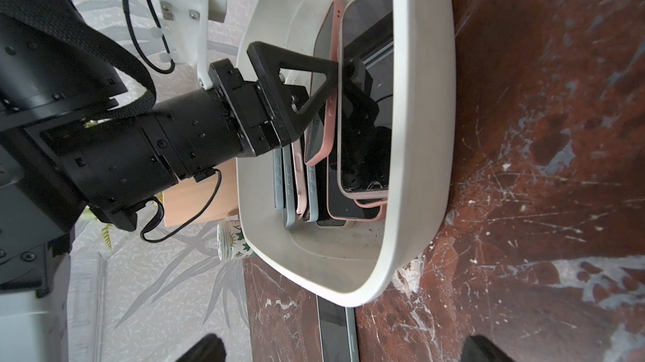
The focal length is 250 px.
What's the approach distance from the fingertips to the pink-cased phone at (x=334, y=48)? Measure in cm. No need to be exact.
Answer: I'd say 19cm.
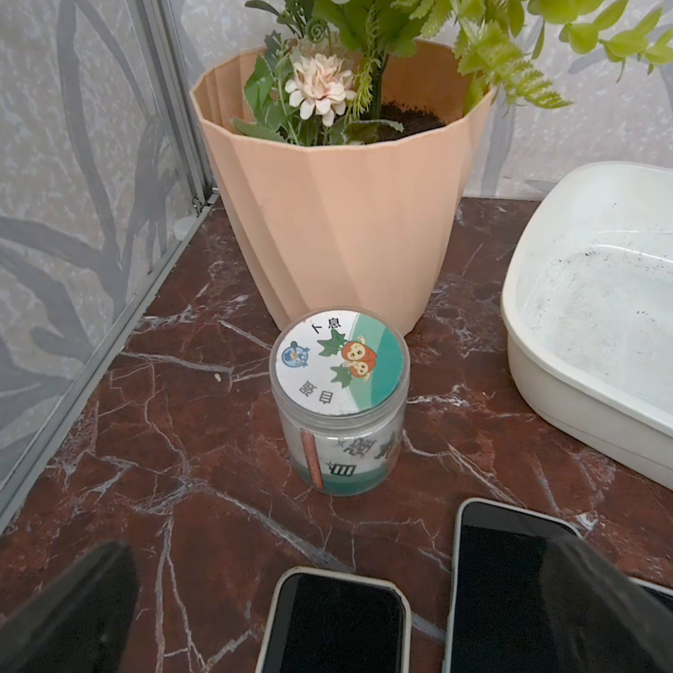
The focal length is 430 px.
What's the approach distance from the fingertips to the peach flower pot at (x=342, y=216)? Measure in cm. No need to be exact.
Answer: I'd say 18cm.
